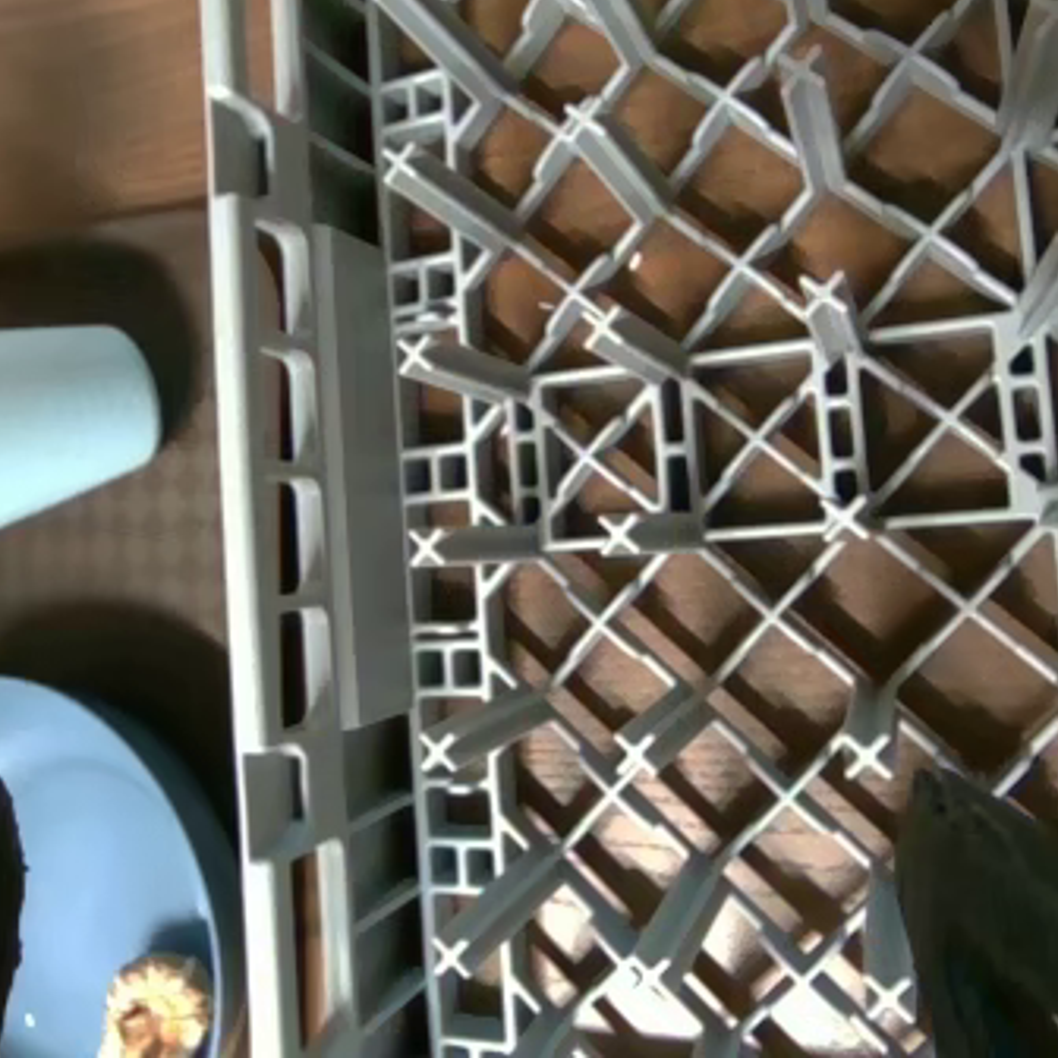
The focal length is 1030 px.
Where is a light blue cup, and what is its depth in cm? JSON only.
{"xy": [42, 395], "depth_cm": 36.2}
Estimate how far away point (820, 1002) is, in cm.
30.4
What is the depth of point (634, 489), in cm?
32.8
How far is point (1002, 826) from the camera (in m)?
0.081
